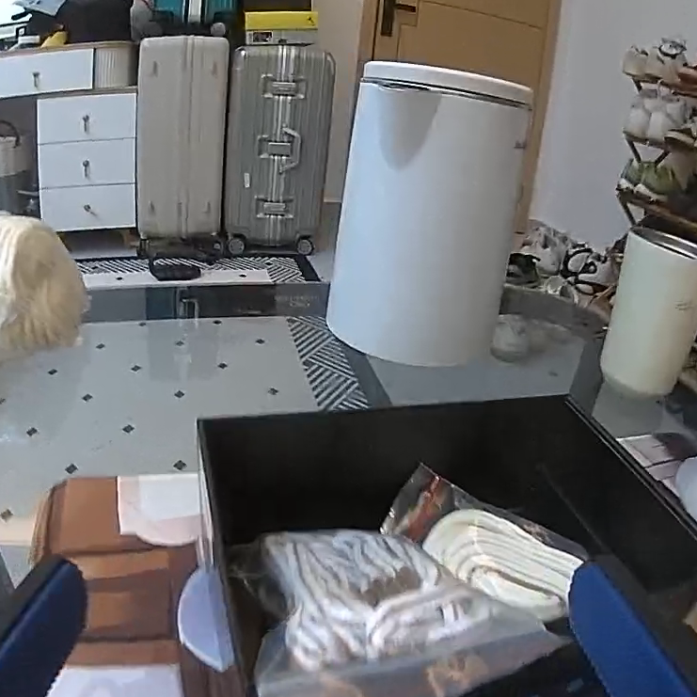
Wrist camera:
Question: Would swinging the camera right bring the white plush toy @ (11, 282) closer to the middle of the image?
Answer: no

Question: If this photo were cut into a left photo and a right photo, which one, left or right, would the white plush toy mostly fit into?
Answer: left

